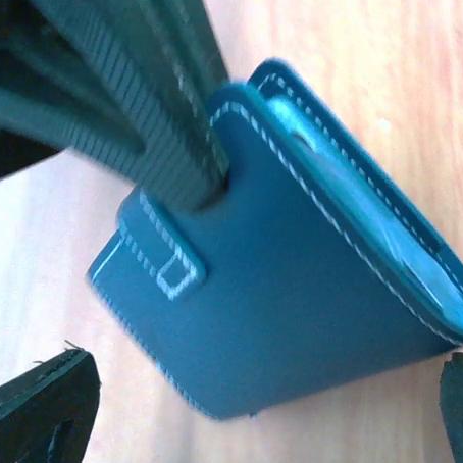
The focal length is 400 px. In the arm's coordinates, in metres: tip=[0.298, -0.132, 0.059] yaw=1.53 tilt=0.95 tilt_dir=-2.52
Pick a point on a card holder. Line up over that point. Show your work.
Card holder: pixel (262, 300)
Spot straight below the gripper: (302, 371)
Error right in the picture ≈ 0.000 m
Error up in the picture ≈ 0.017 m
Picture right, in the arm's axes = (cos(yaw), sin(yaw)) = (cos(1.53), sin(1.53)) = (0.041, 0.999)
Picture up, in the arm's axes = (-sin(yaw), cos(yaw)) = (-0.999, 0.041)
Move = error right × picture right + error up × picture up = 0.000 × (0.041, 0.999) + 0.017 × (-0.999, 0.041) = (-0.017, 0.001) m
Target = tip + move = (0.298, -0.132) + (-0.017, 0.001) = (0.281, -0.131) m
Length of the move = √((-0.017)² + 0.001²) = 0.017 m
Lined up already (within 0.02 m)? 0.017 < 0.02, so yes
